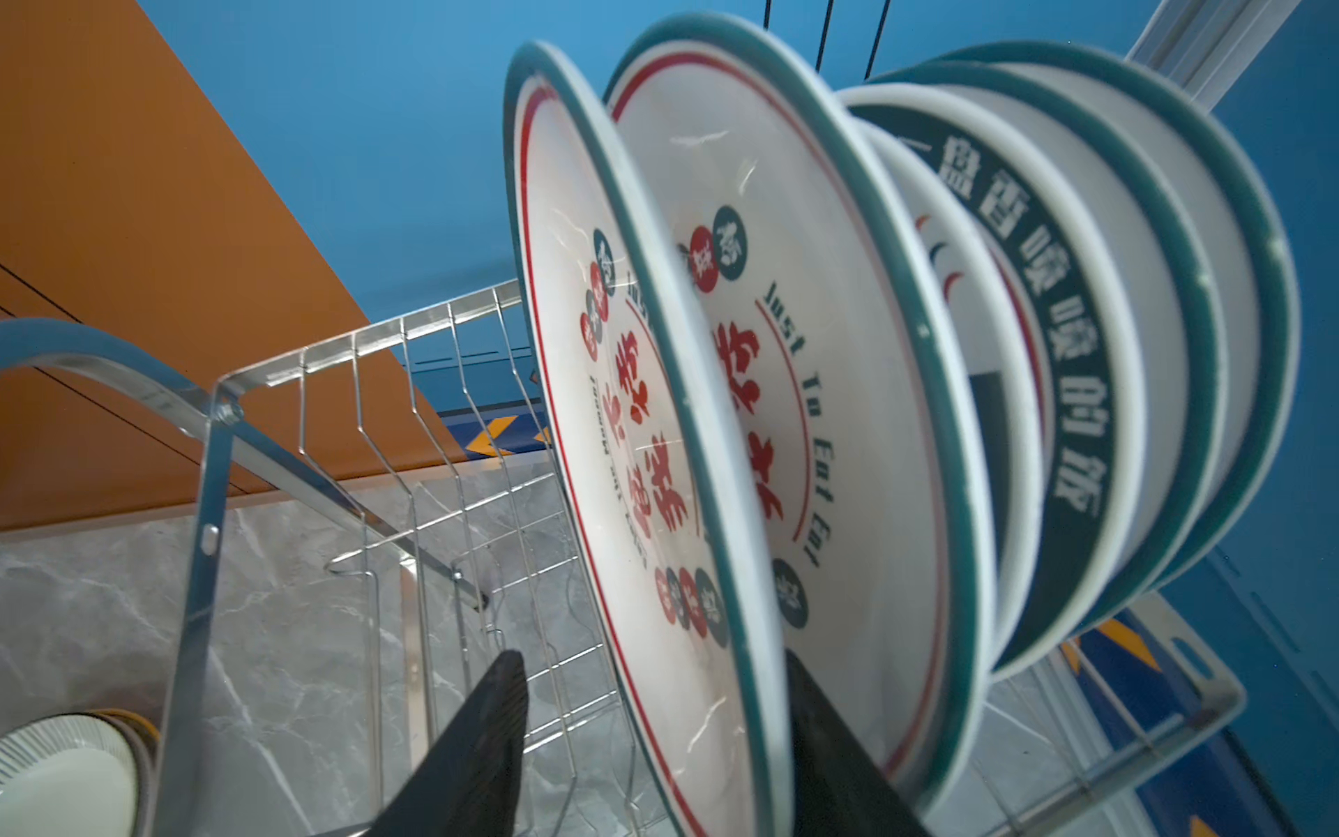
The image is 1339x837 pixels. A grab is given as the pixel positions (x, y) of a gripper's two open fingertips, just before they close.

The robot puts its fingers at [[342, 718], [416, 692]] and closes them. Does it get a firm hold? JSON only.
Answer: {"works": true}

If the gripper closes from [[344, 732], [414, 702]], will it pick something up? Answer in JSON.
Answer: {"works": true}

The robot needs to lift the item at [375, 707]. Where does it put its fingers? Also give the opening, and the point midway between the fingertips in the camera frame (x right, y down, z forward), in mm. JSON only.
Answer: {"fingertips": [[356, 723], [403, 704]], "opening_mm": 42, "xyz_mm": [-250, 259, 426]}

